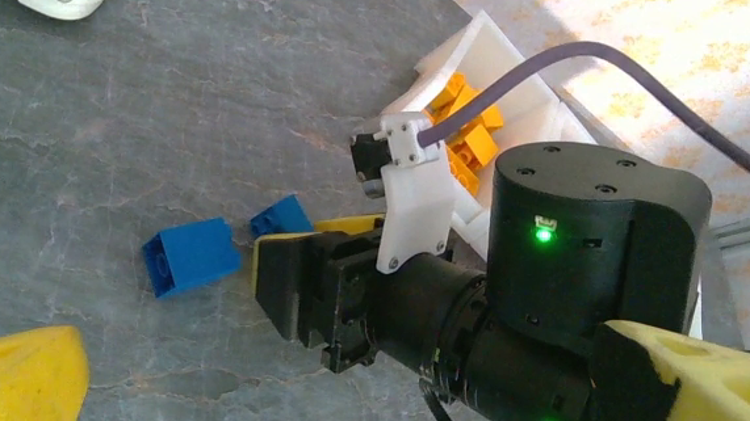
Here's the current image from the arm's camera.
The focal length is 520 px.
Is the blue brick at pixel (191,256) less wide than 77 mm? Answer: Yes
State which way the blue brick at pixel (191,256) must move sideways for it to be horizontally centred in the photo. Answer: Right
